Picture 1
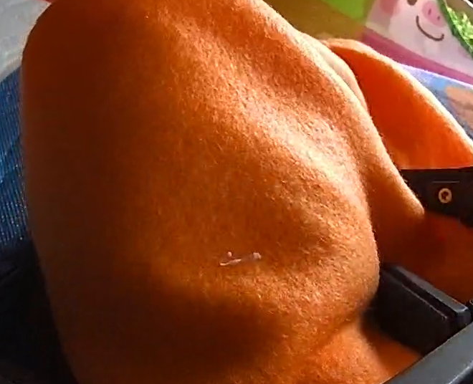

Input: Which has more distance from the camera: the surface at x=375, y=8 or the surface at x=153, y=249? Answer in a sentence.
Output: That's the surface at x=375, y=8.
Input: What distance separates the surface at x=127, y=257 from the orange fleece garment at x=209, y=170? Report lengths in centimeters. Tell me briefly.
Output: About 2.5 cm.
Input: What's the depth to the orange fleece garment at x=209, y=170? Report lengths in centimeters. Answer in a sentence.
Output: I'd say 11.5 cm.
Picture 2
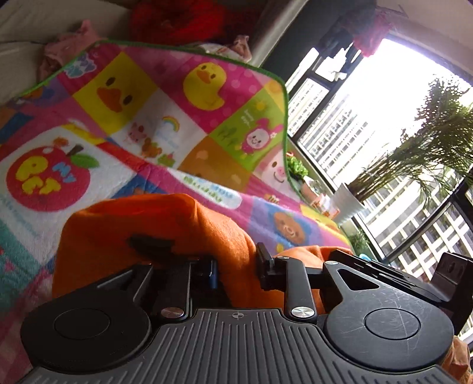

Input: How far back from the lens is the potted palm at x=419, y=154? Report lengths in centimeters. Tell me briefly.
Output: About 135.8 cm from the camera.
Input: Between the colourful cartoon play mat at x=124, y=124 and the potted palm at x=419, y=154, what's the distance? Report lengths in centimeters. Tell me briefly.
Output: Estimated: 202.8 cm.
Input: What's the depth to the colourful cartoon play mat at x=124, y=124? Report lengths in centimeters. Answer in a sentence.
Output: Its depth is about 51.9 cm.
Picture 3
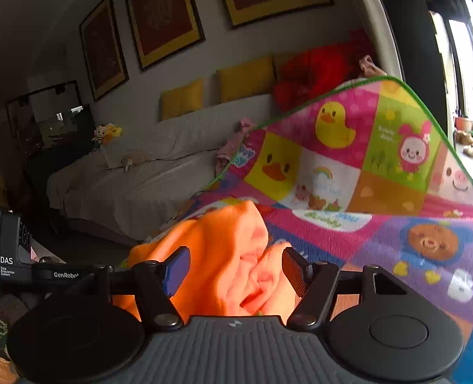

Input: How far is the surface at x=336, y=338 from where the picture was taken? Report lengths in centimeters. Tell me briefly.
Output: 4.5 cm or so.
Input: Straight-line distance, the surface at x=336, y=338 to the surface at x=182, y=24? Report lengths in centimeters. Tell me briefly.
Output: About 194.6 cm, straight-line.
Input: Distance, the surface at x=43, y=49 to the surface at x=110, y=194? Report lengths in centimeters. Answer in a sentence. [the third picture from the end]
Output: That's roughly 4.1 cm.
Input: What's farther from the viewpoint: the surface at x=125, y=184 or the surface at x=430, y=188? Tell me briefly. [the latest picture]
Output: Probably the surface at x=125, y=184.
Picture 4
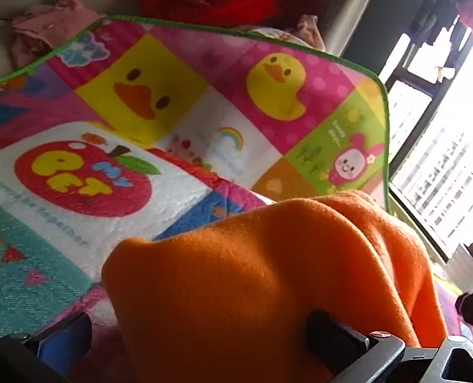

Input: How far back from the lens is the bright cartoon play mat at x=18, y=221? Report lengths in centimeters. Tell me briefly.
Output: Roughly 21.5 cm.
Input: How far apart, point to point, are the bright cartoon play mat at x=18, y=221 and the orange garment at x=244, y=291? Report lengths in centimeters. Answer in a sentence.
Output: They're about 17.7 cm apart.
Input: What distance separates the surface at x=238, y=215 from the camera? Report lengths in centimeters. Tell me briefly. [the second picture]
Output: Estimated at 37.8 cm.
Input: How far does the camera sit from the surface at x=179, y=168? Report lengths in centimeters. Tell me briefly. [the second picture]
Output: Maybe 58.5 cm.
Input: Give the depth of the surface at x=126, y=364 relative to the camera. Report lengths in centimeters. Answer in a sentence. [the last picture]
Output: It's roughly 16.8 cm from the lens.
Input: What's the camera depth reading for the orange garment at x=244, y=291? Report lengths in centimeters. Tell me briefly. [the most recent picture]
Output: Around 13.6 cm.
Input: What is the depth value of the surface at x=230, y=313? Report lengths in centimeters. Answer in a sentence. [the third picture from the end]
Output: That's 6.0 cm.
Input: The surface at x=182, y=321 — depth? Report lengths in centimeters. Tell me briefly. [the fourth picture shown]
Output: 12.8 cm.
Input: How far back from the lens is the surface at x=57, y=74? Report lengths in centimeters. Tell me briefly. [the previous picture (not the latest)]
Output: Roughly 203.7 cm from the viewpoint.
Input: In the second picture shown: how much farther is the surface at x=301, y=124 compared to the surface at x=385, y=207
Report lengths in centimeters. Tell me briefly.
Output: Roughly 75.5 cm.
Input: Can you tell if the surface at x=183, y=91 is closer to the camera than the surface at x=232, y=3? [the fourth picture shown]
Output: Yes
